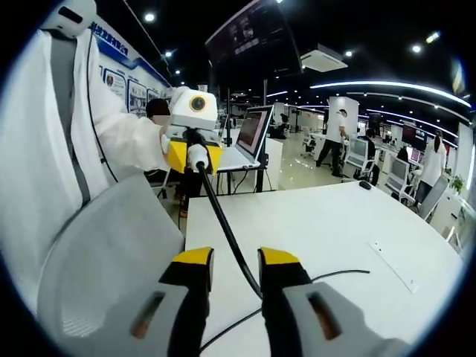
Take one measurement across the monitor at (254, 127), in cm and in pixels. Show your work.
Physical span: about 21.8 cm
Endpoints: (246, 152), (261, 107)
Apparent span = sqrt((261 - 246)^2 + (152 - 107)^2) = 47 px
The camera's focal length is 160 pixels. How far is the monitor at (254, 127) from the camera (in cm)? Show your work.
Depth = focal length * physical span / apparent span = 160 * 21.8 / 47 = 74.2 cm
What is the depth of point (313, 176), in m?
3.14
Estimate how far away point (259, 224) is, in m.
0.51
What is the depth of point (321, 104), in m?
4.94
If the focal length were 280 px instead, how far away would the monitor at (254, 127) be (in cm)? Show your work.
Depth = focal length * physical span / apparent span = 280 * 21.8 / 47 = 129.9 cm
